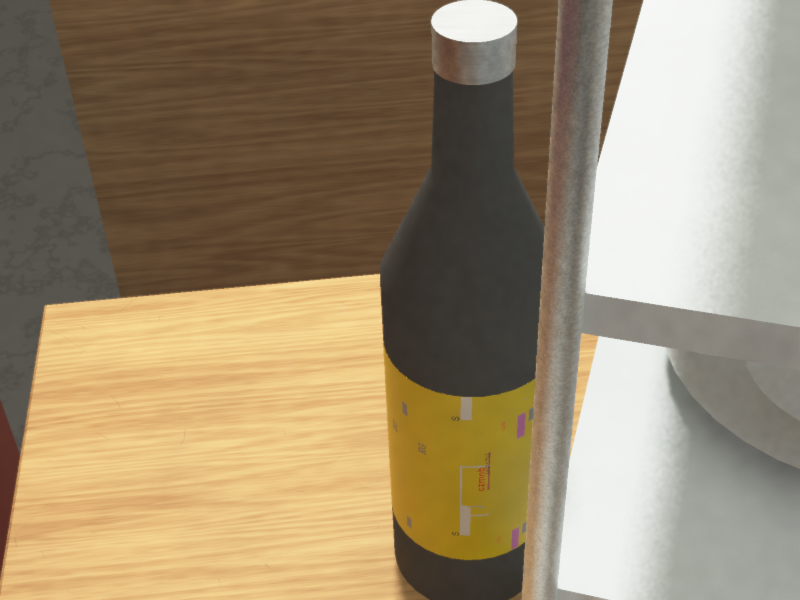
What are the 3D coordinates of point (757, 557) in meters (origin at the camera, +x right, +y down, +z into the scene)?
(0.127, 0.092, 0.436)

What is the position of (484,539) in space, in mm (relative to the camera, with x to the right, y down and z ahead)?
(39, 111, 566)

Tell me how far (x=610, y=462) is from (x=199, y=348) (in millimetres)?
344

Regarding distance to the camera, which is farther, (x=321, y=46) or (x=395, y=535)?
(x=321, y=46)

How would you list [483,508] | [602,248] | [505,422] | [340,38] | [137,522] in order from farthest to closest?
[340,38] > [137,522] > [483,508] > [505,422] > [602,248]

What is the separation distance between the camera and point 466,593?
0.594 meters

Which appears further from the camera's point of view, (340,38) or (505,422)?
(340,38)

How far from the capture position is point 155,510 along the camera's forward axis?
2.147ft

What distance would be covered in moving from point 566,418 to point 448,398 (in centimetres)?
14.3

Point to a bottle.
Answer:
[464,326]

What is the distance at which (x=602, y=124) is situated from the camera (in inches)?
42.14

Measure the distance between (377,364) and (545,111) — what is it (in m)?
0.405

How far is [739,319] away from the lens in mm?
329

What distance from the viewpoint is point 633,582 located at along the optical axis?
0.430 meters

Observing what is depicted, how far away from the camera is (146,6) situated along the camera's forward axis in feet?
3.118

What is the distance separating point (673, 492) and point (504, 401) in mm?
82

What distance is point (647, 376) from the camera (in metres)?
0.505

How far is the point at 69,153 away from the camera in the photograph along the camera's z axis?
6.864 feet
